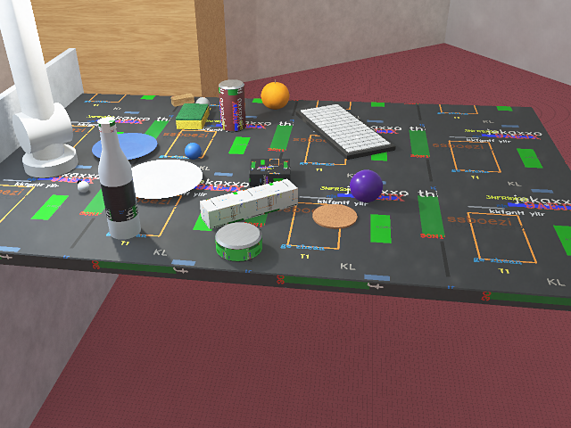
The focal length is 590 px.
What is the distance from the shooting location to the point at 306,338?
191.2 cm

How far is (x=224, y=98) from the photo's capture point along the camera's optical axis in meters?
1.489

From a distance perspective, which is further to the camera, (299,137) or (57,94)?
(57,94)

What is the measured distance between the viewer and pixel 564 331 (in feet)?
6.392

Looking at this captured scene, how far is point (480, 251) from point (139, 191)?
0.696 m

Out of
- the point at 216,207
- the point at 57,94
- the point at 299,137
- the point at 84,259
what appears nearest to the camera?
the point at 84,259

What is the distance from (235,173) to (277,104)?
372mm

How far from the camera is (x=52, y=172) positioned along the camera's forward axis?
4.324 feet

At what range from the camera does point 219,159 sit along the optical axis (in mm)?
1404

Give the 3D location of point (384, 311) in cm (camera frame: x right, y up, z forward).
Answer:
(33.3, -33.1, 202.5)

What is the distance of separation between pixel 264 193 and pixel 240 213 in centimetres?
6.6

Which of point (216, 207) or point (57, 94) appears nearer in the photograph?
point (216, 207)

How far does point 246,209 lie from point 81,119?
0.724 metres

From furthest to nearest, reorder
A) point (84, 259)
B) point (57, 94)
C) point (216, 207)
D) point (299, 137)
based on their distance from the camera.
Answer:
1. point (57, 94)
2. point (299, 137)
3. point (216, 207)
4. point (84, 259)

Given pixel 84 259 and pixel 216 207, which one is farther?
pixel 216 207

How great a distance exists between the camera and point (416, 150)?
143.7 centimetres

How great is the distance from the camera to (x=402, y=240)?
111.0 cm

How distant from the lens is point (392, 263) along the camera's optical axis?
41.29 inches

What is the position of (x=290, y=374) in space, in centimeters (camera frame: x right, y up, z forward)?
(1.4, -48.2, 178.2)

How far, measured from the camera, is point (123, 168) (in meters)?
1.048

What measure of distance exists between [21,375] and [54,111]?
73.5 centimetres

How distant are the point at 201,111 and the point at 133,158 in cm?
27.7

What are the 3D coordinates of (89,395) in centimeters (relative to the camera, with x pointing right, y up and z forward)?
(-57.4, -53.3, 170.3)
